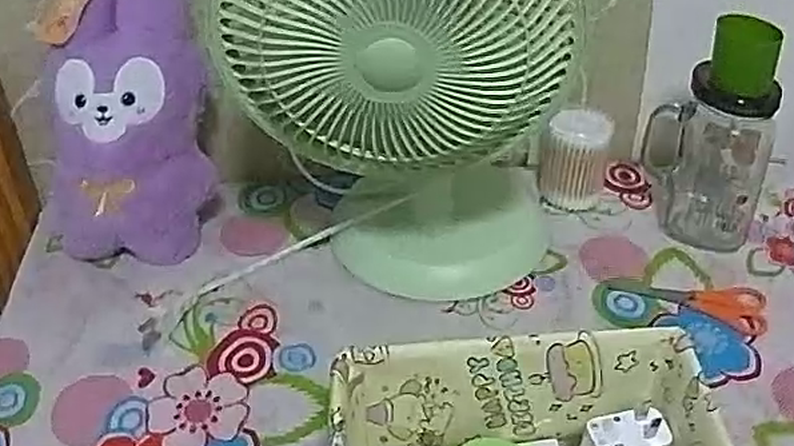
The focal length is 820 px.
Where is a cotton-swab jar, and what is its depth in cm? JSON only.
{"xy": [579, 162], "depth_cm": 64.4}
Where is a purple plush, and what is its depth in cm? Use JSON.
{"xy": [126, 128], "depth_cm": 59.2}
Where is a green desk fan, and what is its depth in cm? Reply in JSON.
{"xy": [399, 62], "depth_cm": 43.0}
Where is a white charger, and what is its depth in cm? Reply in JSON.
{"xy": [626, 442], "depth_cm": 42.0}
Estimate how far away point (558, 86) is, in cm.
46.1
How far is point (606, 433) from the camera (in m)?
0.425
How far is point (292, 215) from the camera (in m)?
0.693
